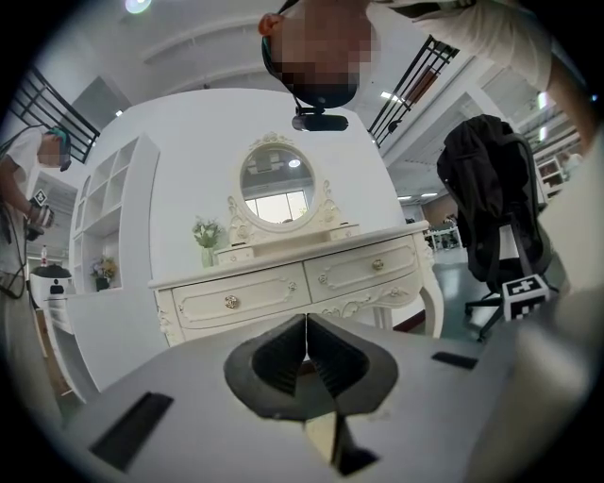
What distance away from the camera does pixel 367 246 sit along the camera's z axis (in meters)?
0.393

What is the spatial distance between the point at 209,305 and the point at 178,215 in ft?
2.618

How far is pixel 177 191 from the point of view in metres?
0.782

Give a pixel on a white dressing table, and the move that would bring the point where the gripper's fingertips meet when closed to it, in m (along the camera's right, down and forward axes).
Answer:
(293,284), offset (-0.029, 0.063, 0.266)

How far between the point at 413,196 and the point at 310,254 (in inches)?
265.34

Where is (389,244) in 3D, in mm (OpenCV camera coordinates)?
(268, 10, 397)

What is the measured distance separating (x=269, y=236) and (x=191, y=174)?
2.471 ft

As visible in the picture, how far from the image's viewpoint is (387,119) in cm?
261.4

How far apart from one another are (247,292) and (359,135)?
4.684 ft

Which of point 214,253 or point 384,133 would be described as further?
point 384,133

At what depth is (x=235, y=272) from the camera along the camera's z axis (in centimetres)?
34.1

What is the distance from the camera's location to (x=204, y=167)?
0.820m

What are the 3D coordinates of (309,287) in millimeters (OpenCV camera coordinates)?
(20, 126, 380)

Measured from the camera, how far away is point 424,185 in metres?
4.134

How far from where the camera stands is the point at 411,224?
422 mm

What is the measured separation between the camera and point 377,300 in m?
0.373

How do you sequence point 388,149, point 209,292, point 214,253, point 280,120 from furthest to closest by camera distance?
point 388,149, point 280,120, point 214,253, point 209,292
